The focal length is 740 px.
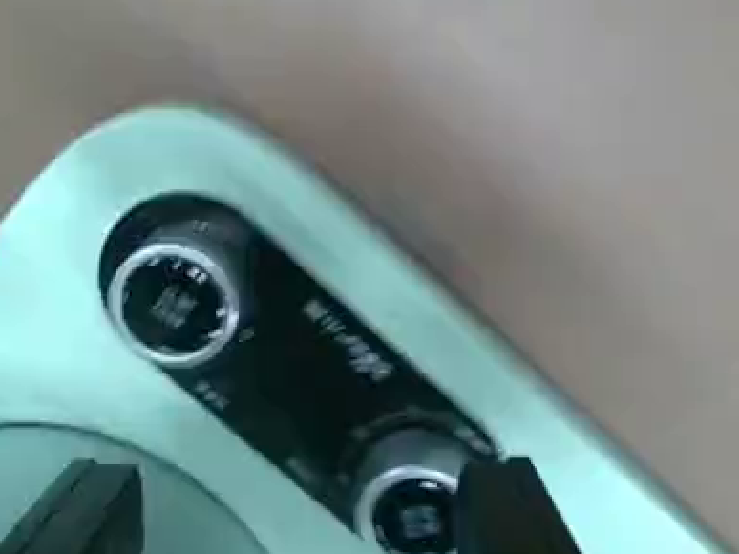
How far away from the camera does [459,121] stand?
244mm

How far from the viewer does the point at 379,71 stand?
240mm

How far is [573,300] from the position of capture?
0.855 ft

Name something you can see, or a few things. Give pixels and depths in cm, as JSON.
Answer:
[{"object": "knobs", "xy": [415, 495], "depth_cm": 19.7}]

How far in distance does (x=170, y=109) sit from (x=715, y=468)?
0.230 m

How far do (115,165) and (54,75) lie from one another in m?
0.072

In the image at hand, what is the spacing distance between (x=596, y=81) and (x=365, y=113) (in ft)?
0.250

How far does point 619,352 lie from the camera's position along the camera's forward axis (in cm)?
26.5

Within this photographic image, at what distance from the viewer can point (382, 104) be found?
0.797ft

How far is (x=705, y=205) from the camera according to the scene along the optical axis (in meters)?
0.251

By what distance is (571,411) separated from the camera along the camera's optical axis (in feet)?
0.707

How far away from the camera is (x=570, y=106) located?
24.2cm

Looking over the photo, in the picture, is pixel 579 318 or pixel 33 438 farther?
pixel 579 318

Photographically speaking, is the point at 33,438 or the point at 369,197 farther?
the point at 369,197

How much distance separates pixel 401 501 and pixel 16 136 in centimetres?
17.5

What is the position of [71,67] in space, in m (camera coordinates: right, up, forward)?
(-0.099, 0.070, 0.240)

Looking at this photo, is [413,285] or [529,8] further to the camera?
[529,8]

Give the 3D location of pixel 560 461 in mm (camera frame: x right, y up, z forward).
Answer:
(55, -53, 216)
